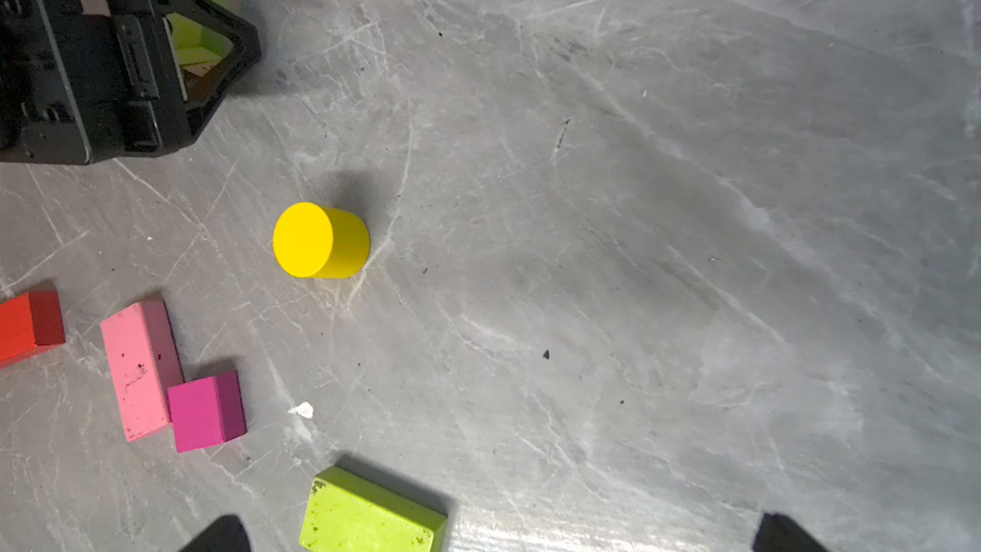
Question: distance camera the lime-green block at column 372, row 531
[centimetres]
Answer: 21.7

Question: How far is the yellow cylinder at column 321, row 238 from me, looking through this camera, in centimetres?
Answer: 21.5

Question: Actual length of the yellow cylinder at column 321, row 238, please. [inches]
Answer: 1.6

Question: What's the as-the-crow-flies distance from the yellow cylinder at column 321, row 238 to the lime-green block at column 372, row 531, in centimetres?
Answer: 11.8

